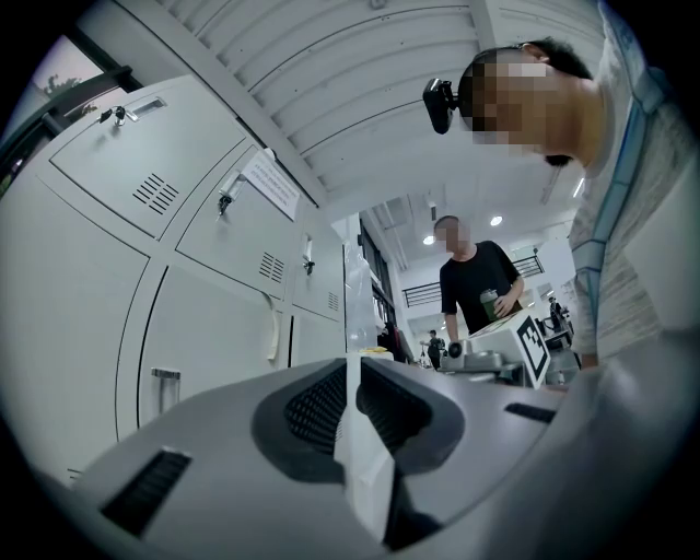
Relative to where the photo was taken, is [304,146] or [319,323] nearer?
[319,323]

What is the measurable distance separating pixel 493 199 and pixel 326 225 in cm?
535.0

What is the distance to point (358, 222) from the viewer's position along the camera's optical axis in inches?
115.65

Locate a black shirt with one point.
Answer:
[476, 286]

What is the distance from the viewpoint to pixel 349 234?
241.4 centimetres

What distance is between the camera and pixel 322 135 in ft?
3.80

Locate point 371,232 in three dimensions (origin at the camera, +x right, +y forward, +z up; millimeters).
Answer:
(589, 4722, 1408)

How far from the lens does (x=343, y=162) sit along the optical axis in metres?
1.41

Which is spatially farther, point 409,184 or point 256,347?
point 409,184

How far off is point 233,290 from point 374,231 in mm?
4737

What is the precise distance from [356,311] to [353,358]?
26.4 centimetres

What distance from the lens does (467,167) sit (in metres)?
1.21

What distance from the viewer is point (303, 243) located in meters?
0.55

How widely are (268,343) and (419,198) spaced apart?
4.67 m

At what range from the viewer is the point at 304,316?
453mm

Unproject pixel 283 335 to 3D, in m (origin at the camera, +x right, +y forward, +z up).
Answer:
(-0.159, 0.365, -0.130)

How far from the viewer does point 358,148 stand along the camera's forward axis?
50.47 inches

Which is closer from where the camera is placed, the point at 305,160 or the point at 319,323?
the point at 319,323
